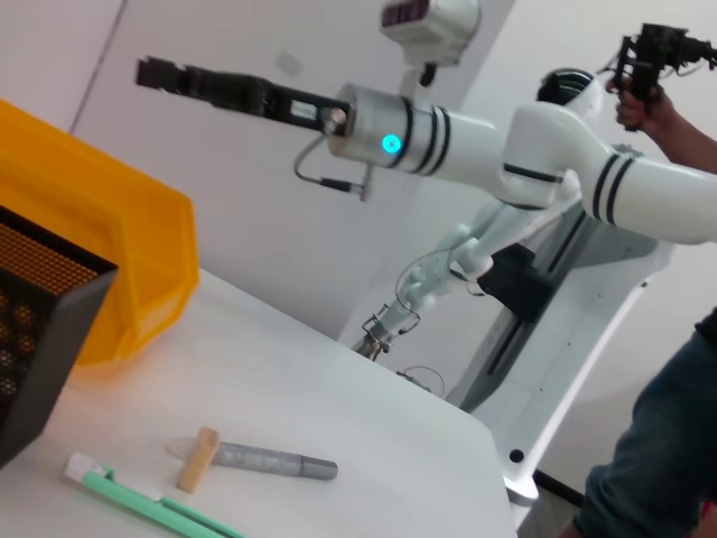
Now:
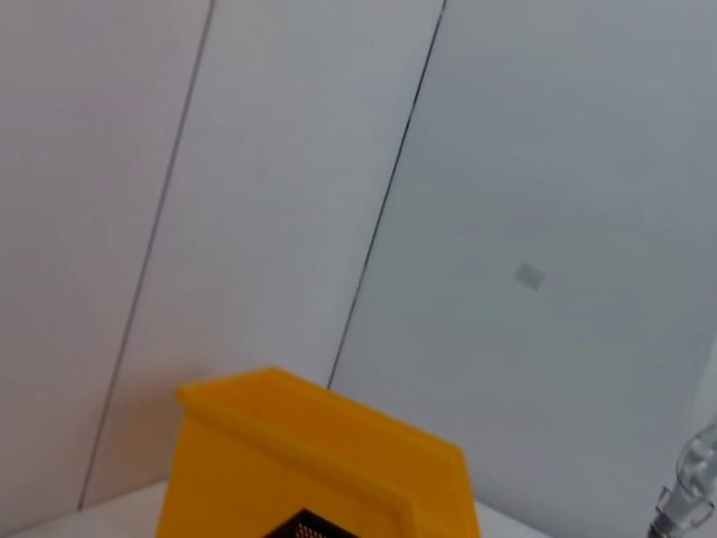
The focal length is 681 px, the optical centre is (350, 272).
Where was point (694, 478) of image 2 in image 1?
[408, 297]
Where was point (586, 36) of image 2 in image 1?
out of view
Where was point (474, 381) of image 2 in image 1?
[222, 164]
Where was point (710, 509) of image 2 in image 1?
[417, 323]
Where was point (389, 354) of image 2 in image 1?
[136, 125]
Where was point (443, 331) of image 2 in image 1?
[196, 108]
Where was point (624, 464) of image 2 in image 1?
[345, 253]
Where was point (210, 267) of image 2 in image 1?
out of view
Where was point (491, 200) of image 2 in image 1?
out of view
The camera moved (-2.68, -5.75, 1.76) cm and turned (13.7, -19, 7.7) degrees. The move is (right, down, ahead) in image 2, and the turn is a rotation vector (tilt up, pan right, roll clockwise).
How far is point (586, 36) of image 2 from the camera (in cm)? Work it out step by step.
Match in image 1: out of view, so can't triangulate
Estimated depth ≈ 77.7 cm
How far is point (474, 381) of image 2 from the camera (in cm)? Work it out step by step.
Match in image 1: (222, 164)
Lens distortion: small
Corrected for the turn = (222, 164) rotated by (-13.7, 19, -7.7) degrees = (448, 332)
Shift in y = 332 - 381 = -49 px
Pixels from centre = 332 - 272 = 60 px
Depth = (focal length × move down - pixels from centre × move ahead) / shift = (681 × (-5.75) - 60 × 1.76) / (-49) = (-3915.75 - 105.6) / (-49) = -4021.35 / (-49) = 82.1 cm
